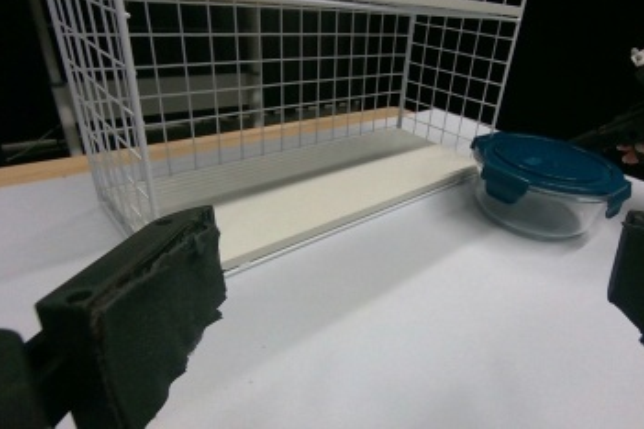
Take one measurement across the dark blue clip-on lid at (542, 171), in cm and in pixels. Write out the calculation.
Actual size ≈ 14.6 cm
Opposite edges: (479, 163), (629, 184)
Size in pixels = √((629 − 479)² + (184 − 163)²) = 151 px
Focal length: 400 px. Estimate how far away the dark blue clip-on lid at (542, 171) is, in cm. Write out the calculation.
Depth = focal length × actual size / size in pixels = 400 × 14.6 / 151 = 38.7 cm
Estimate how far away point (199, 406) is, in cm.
20.5
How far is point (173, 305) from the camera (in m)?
0.07
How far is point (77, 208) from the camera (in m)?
0.35
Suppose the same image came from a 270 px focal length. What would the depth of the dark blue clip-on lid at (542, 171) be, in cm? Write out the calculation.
Depth = focal length × actual size / size in pixels = 270 × 14.6 / 151 = 26.1 cm
